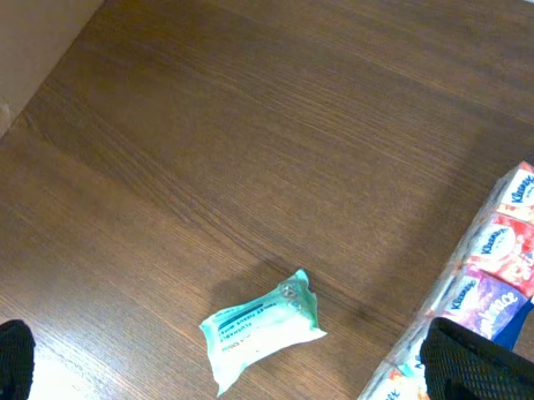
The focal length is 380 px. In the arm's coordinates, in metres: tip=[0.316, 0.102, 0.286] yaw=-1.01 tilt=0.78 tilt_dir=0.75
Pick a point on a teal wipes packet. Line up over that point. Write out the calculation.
Teal wipes packet: pixel (260, 334)
Going straight down, the gripper lands at: (291, 331)
Offset right in the picture: about -0.028 m
Offset up in the picture: about -0.004 m
Picture right, in the arm's axes = (cos(yaw), sin(yaw)) = (cos(-1.01), sin(-1.01)) = (0.532, -0.847)
Picture up, in the arm's axes = (-sin(yaw), cos(yaw)) = (0.847, 0.532)
Move = offset right * picture right + offset up * picture up = -0.028 * (0.532, -0.847) + (-0.004) * (0.847, 0.532) = (-0.018, 0.022) m
Target = tip + move = (0.316, 0.102) + (-0.018, 0.022) = (0.298, 0.124) m
Length of the move = sqrt((-0.018)^2 + 0.022^2) = 0.028 m
Lined up before moving (within 0.02 m)? 0.028 >= 0.02, so no
